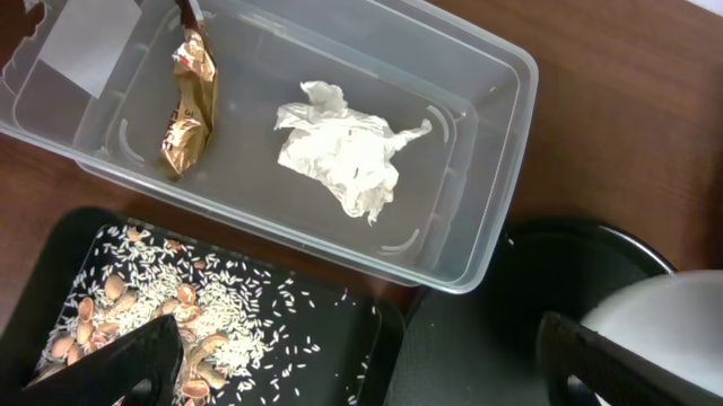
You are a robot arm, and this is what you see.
forward reach from the fingertips to the shiny gold-brown wrapper (m) = 0.22
the crumpled white tissue forward separation from the jaw tips along the gripper's axis (m) = 0.21
the shiny gold-brown wrapper side relative to gripper (left/right) = left
